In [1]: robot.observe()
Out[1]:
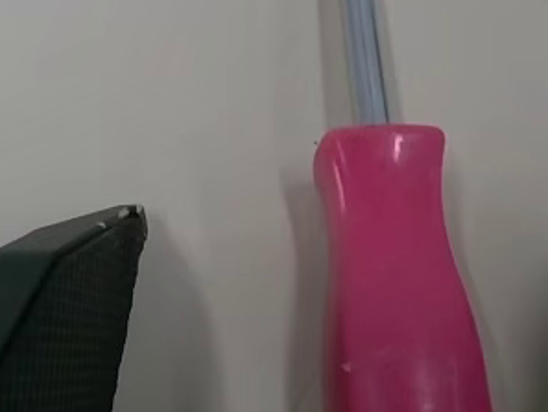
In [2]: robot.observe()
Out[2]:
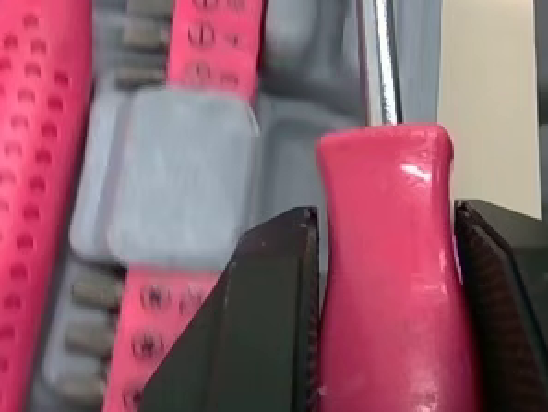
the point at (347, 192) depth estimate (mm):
90
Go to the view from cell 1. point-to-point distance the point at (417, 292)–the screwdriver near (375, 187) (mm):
15
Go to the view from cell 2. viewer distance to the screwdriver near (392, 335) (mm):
80
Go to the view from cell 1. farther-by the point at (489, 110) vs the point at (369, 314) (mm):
26
